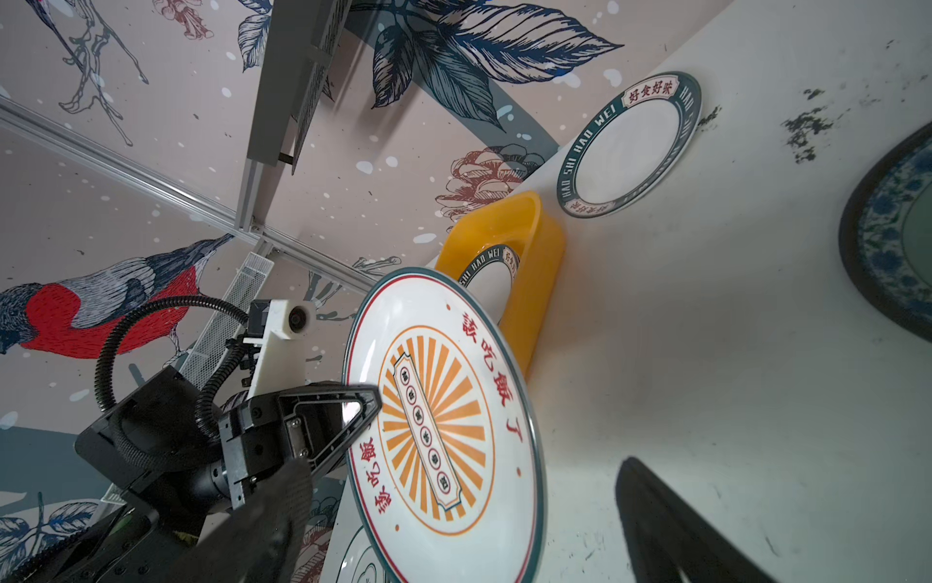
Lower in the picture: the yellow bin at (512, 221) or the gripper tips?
the gripper tips

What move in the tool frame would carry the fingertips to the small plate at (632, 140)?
right: 8.3 inches, then up: 2.2 inches, then forward: 14.5 inches

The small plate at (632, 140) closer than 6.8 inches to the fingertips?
no

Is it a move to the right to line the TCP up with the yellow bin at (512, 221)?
yes

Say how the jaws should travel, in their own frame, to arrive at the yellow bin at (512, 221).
right: 3.0 inches, then down: 2.0 inches, then forward: 16.4 inches

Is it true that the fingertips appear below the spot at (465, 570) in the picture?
no

